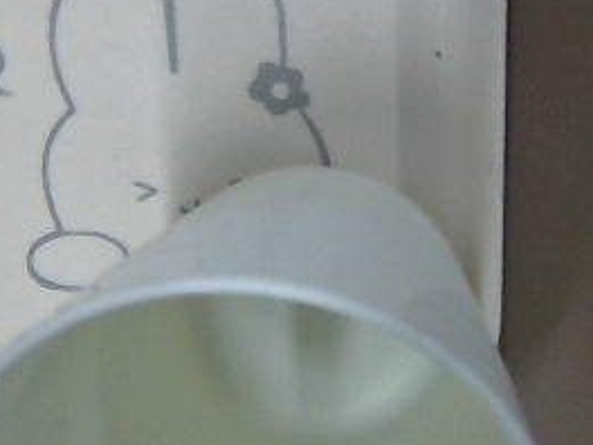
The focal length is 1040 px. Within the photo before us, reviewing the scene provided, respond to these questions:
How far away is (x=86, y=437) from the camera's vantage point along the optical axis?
16.9 centimetres

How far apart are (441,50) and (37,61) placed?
72mm

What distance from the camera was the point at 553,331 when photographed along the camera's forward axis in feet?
0.666

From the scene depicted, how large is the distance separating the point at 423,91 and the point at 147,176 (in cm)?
5.4

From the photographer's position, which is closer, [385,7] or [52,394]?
[52,394]

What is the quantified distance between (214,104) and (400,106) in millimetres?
34

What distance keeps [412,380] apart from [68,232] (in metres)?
0.072

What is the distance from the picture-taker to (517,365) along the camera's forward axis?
0.207m

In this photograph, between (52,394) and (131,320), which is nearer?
(52,394)

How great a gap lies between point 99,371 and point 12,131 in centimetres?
5.1

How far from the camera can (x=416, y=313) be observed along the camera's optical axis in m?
0.122

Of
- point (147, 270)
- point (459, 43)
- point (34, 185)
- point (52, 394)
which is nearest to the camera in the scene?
point (147, 270)

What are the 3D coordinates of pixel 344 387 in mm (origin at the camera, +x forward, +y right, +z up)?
(210, 10, -33)

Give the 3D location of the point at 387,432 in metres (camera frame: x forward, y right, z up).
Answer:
(0.207, 0.018, -0.041)

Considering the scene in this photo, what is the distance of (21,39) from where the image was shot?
19.4 centimetres

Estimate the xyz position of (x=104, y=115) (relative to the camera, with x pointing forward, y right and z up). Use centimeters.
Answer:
(19.7, -3.4, 2.0)

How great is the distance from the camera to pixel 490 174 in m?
0.187

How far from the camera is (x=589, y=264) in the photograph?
0.648 ft

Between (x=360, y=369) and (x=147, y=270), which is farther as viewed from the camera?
(x=360, y=369)

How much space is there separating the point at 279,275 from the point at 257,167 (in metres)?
0.081

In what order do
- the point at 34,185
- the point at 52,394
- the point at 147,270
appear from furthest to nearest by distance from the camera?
the point at 34,185 > the point at 52,394 > the point at 147,270

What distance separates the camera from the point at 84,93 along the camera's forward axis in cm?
19.6

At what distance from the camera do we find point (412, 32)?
184 mm
